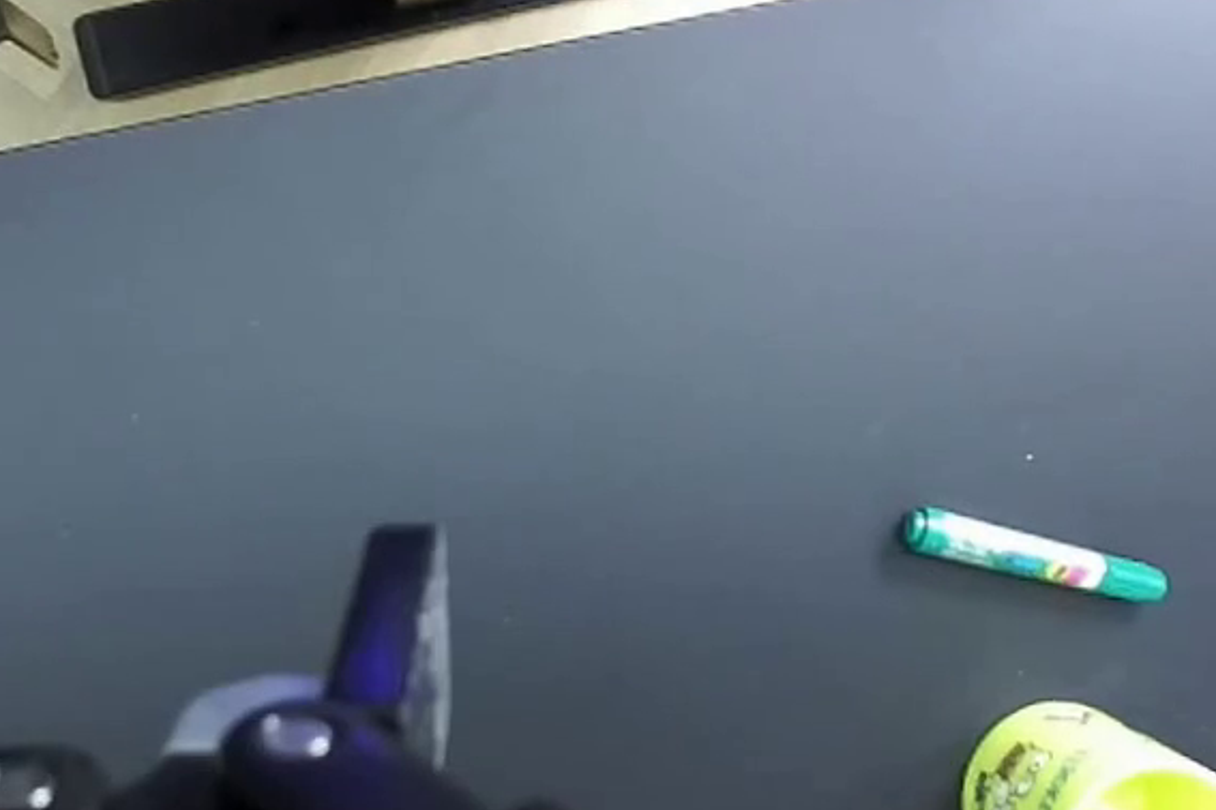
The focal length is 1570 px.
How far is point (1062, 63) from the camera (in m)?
0.676
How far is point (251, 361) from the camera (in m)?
0.641
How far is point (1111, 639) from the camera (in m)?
0.699
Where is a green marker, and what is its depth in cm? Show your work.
Pixel: (948, 538)
Opposite edges: (904, 525), (1166, 590)
Size in the image = sqrt((1166 - 904)**2 + (590 - 525)**2) = 270 px
Actual size ~ 12.2 cm
Depth = focal length * actual size / size in the image = 1570 * 12.2 / 270 = 70.9 cm
